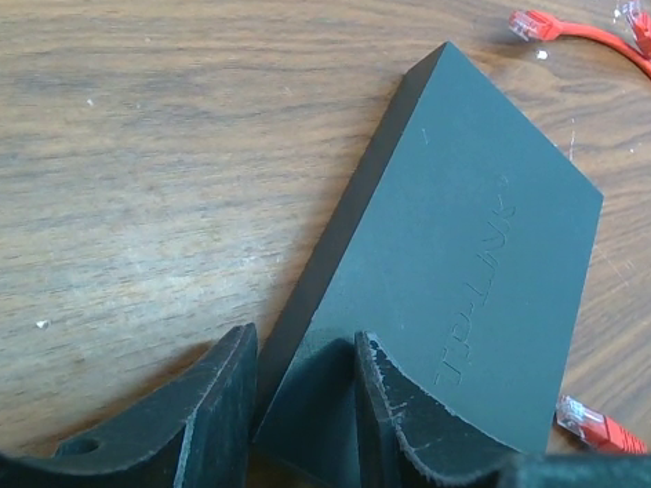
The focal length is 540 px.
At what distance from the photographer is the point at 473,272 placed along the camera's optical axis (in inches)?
7.02

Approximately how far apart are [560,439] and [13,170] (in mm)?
221

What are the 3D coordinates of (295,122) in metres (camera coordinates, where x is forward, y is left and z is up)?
(0.189, 0.010, 0.042)

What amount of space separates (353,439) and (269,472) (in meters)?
0.03

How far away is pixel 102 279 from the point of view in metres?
0.14

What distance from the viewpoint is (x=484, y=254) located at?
0.599 ft

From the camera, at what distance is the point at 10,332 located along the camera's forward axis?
0.432 feet

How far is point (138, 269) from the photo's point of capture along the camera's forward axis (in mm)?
151

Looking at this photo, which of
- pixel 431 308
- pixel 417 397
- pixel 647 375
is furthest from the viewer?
pixel 647 375

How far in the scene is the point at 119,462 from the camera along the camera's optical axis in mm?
65

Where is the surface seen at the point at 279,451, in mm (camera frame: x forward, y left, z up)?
(133, 11, -52)

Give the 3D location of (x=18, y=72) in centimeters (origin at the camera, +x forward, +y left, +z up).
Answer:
(14.6, 8.3, 4.6)

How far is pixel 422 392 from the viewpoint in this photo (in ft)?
0.32

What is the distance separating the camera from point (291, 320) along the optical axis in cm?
15.8

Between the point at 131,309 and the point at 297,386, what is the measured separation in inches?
1.97

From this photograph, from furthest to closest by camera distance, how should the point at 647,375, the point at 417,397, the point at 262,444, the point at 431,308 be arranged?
the point at 647,375 > the point at 431,308 > the point at 262,444 > the point at 417,397

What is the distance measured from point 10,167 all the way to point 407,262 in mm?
113

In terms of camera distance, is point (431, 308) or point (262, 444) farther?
point (431, 308)

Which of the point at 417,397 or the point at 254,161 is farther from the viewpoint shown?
the point at 254,161

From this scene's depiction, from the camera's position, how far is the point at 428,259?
0.17 metres

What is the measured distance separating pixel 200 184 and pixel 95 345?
2.19 inches

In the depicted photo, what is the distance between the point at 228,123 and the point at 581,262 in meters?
0.14
